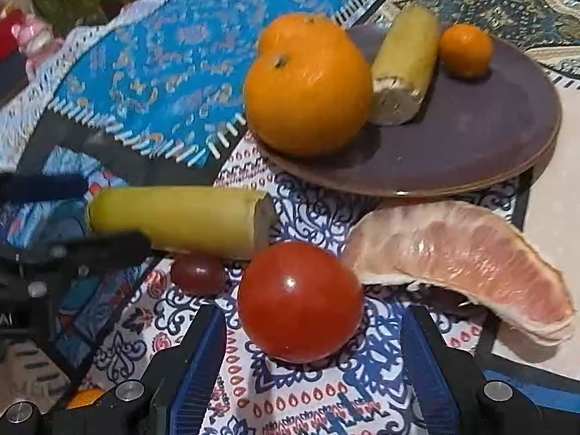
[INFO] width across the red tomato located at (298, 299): 0.046 meters
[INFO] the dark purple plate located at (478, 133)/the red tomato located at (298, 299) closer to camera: the red tomato
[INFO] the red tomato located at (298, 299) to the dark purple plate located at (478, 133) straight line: 0.143 meters
